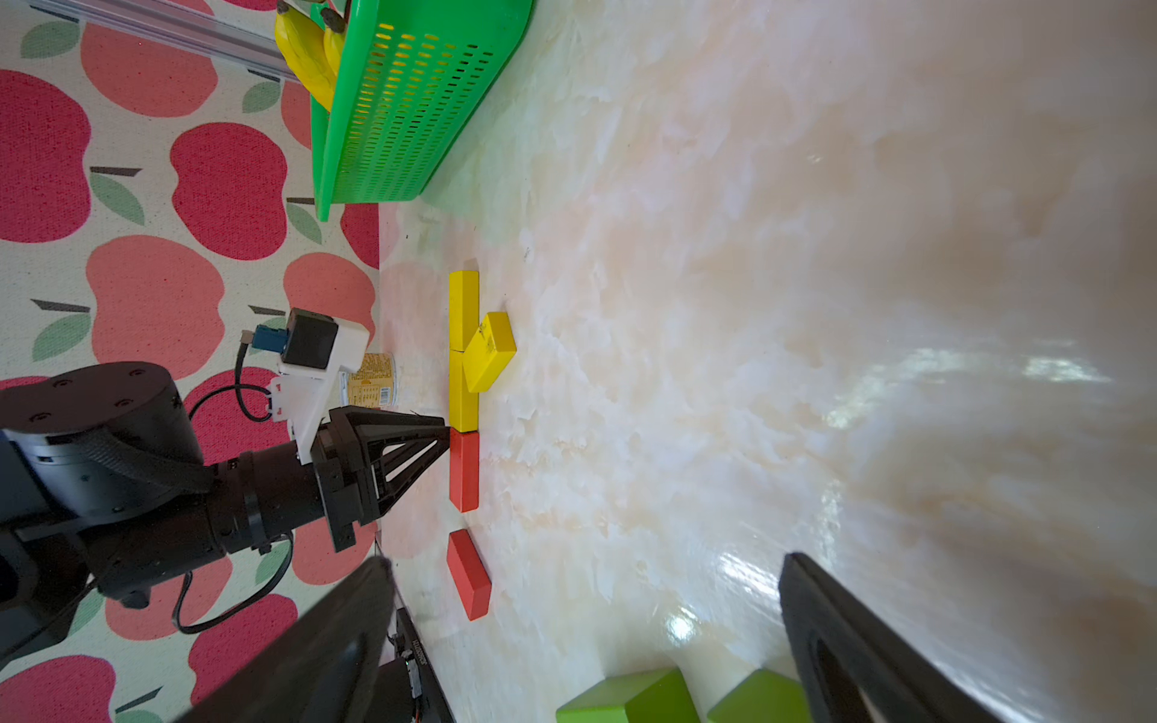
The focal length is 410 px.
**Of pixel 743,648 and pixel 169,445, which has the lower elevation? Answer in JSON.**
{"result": "pixel 743,648"}

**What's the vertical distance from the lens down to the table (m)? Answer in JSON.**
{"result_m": 0.128}

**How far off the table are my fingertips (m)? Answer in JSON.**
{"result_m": 0.073}

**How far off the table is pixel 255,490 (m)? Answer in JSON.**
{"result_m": 0.144}

